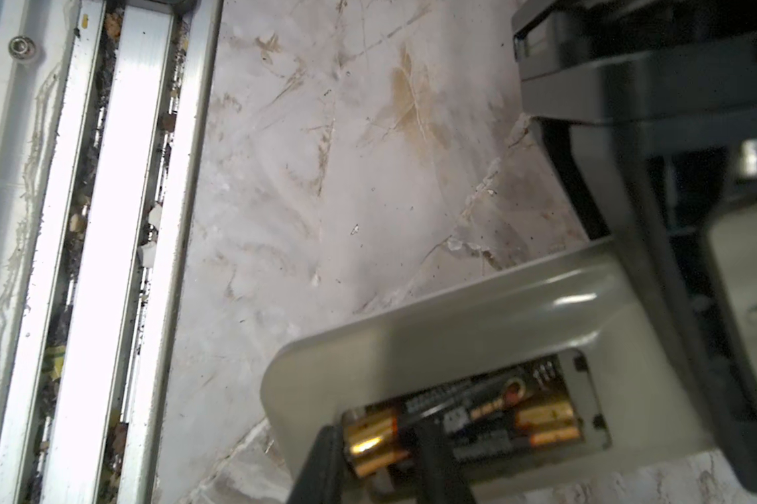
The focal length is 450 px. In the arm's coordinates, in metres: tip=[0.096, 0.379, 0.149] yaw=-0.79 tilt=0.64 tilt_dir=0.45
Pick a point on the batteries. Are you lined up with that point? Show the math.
Batteries: pixel (547, 424)
Spot straight below the gripper: (374, 447)
Offset right in the picture ≈ 0.037 m
Offset up in the picture ≈ 0.003 m
Picture right, in the arm's axes = (cos(yaw), sin(yaw)) = (cos(-0.79), sin(-0.79)) = (0.704, -0.710)
Picture up, in the arm's axes = (-sin(yaw), cos(yaw)) = (0.710, 0.704)
Move = offset right × picture right + offset up × picture up = 0.037 × (0.704, -0.710) + 0.003 × (0.710, 0.704) = (0.028, -0.024) m
New position = tip + move = (0.096, 0.379) + (0.028, -0.024) = (0.124, 0.355) m
Distance to move = √(0.028² + (-0.024)²) = 0.037 m
Lined up (within 0.02 m)? 0.037 ≥ 0.02, so no
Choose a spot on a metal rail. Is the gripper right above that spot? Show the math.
Metal rail: pixel (113, 213)
Spot straight below the gripper: (374, 447)
Offset right in the picture ≈ -0.093 m
Offset up in the picture ≈ 0.057 m
Picture right, in the arm's axes = (cos(yaw), sin(yaw)) = (cos(-0.79), sin(-0.79)) = (0.704, -0.710)
Picture up, in the arm's axes = (-sin(yaw), cos(yaw)) = (0.710, 0.704)
Move = offset right × picture right + offset up × picture up = -0.093 × (0.704, -0.710) + 0.057 × (0.710, 0.704) = (-0.025, 0.106) m
New position = tip + move = (0.096, 0.379) + (-0.025, 0.106) = (0.071, 0.485) m
Distance to move = √((-0.025)² + 0.106²) = 0.109 m
Lined up (within 0.02 m)? 0.109 ≥ 0.02, so no
